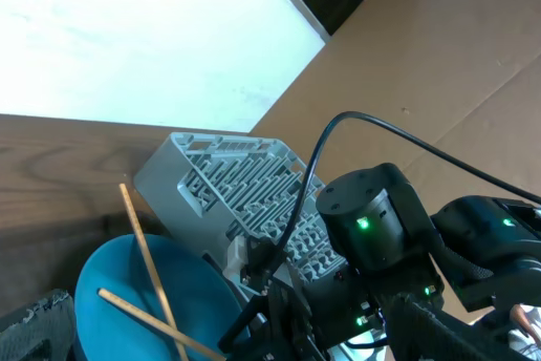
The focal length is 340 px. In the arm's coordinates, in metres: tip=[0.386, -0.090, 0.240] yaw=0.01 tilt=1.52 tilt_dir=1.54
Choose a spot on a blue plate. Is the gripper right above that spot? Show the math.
Blue plate: at (124, 349)
Where the gripper would land: below the image
Offset right in the image ≈ 0.053 m
Offset up in the image ≈ 0.142 m
Image right, in the arm's axes = (cos(yaw), sin(yaw)) = (cos(0.01), sin(0.01)) = (1.000, 0.010)
Image up, in the arm's axes = (-sin(yaw), cos(yaw)) = (-0.010, 1.000)
Move = offset right × image right + offset up × image up = 0.053 × (1.000, 0.010) + 0.142 × (-0.010, 1.000) = (0.052, 0.143) m
Target = tip + move = (0.386, -0.090) + (0.052, 0.143) = (0.438, 0.053) m
Length of the move = √(0.052² + 0.143²) = 0.152 m
Lined up (within 0.02 m)? 0.152 ≥ 0.02, so no
